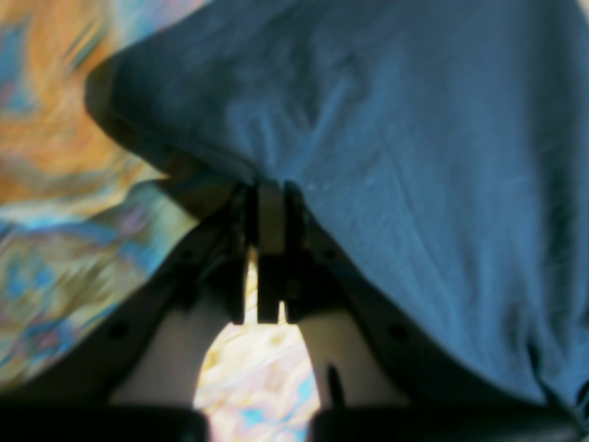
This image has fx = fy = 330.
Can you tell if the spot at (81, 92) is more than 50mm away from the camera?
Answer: Yes.
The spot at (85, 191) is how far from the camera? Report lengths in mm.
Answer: 106mm.
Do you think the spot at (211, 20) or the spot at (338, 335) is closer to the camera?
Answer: The spot at (338, 335).
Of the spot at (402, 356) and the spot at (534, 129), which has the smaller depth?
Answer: The spot at (402, 356).
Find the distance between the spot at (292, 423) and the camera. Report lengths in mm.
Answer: 176mm.
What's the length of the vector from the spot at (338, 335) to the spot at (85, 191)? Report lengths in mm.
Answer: 93mm.
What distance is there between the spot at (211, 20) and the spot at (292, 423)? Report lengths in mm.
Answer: 192mm.
